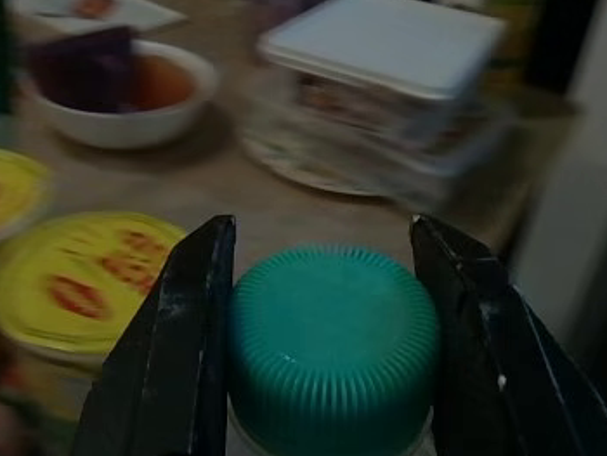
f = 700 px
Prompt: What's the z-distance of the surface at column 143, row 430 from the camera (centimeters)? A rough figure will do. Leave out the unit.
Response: 7

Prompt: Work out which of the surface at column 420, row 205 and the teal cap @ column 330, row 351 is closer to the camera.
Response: teal cap @ column 330, row 351

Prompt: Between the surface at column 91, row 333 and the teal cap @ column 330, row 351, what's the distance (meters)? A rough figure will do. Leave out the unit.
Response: 0.21

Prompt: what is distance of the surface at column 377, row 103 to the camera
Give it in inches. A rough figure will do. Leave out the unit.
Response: 20

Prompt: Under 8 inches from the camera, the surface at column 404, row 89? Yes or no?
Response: no

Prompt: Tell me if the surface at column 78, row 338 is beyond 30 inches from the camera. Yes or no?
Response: no

